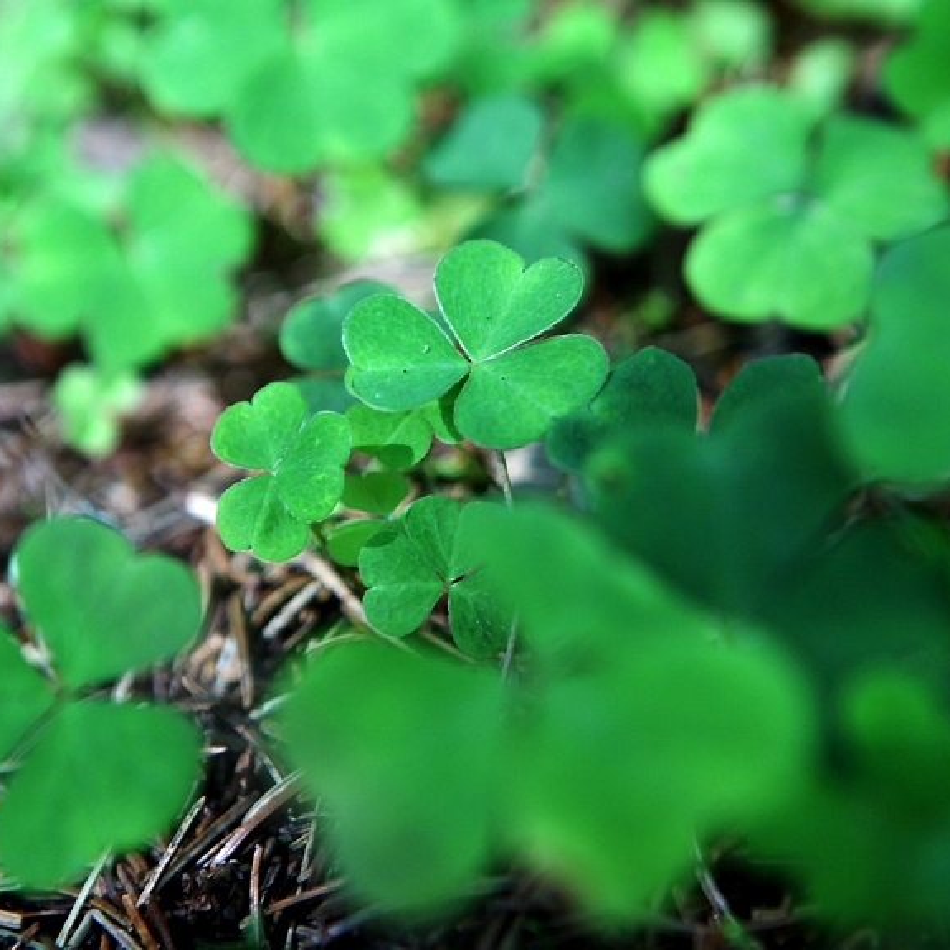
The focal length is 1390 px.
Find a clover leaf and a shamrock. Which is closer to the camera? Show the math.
Clover leaf: pixel (790, 204), depth ≈ 22.6 cm
Shamrock: pixel (479, 347), depth ≈ 16.8 cm
Depths: 16.8 < 22.6
Closer: shamrock
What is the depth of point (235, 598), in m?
0.196
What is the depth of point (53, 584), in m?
0.156
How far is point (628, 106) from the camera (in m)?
0.257
